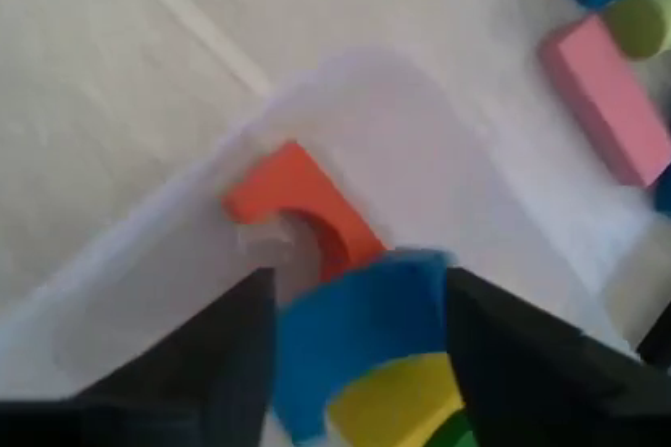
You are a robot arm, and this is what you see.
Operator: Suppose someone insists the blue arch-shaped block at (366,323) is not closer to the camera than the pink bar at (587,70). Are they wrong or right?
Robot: wrong
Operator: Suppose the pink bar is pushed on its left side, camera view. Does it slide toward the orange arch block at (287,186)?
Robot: no
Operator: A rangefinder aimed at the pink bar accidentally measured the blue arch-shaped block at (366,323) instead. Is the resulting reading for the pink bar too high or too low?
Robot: too low
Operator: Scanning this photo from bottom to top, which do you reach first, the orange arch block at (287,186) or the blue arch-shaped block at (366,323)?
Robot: the blue arch-shaped block
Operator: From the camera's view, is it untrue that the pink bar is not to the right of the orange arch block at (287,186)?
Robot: yes
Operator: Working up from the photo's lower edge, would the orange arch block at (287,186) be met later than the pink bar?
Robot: no
